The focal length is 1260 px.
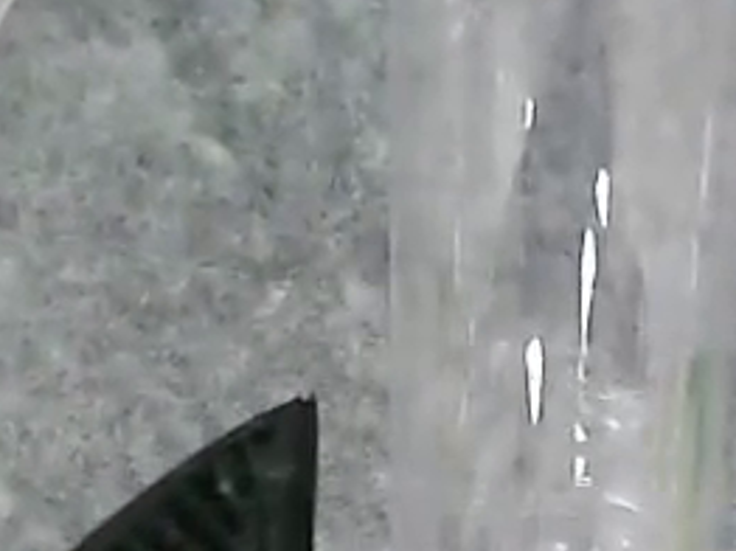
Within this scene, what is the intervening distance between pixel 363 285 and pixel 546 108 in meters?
0.035

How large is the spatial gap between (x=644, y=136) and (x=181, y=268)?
0.216 ft

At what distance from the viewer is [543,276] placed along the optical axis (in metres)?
0.175

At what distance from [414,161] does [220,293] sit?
3.3 centimetres

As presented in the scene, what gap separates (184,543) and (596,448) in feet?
0.286

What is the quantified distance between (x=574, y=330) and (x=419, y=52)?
0.149 feet

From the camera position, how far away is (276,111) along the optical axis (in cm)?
16.8

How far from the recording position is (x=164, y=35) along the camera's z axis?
165 mm

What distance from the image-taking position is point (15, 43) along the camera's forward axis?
16.7 centimetres

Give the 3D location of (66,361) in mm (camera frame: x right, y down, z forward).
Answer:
(-42, 12, 183)

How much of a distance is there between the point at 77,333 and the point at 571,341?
6.9 centimetres

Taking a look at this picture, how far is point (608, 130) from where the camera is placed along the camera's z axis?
0.167 metres

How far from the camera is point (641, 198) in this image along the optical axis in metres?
0.170

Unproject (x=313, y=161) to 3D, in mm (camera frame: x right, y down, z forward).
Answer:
(-7, -15, 171)

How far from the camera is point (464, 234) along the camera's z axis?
6.83 inches

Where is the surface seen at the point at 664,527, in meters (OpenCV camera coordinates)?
(0.045, 0.038, 0.189)

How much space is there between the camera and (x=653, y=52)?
0.535ft

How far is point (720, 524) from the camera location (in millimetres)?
189
